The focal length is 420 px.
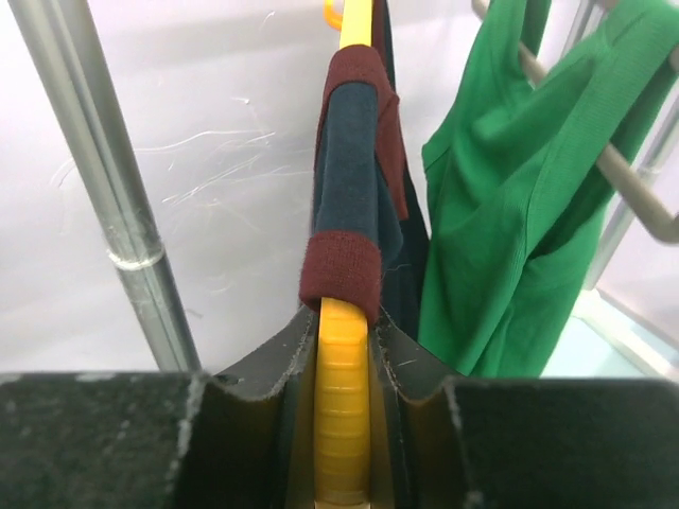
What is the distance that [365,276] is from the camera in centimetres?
11.5

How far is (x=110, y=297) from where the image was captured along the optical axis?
42.2 centimetres

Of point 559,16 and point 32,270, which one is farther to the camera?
point 559,16

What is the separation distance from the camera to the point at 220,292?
0.503 meters

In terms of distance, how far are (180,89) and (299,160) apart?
0.479 feet

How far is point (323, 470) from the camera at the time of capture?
9.3 cm

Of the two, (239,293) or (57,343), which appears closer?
(57,343)

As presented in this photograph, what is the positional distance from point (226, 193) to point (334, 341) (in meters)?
0.357

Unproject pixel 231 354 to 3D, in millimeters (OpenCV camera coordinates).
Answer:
(-157, 136, 577)

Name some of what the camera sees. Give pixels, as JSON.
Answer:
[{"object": "orange hanger", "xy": [342, 424]}]

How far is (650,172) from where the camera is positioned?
1.632 feet

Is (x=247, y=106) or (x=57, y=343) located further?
(x=57, y=343)

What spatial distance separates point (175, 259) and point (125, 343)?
12.0 centimetres

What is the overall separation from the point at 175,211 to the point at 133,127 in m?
0.091

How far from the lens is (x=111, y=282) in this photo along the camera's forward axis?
41.3cm

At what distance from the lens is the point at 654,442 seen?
0.102 ft

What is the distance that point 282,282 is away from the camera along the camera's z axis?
55.4 centimetres

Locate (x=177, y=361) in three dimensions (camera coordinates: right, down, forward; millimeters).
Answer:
(-85, 53, 211)
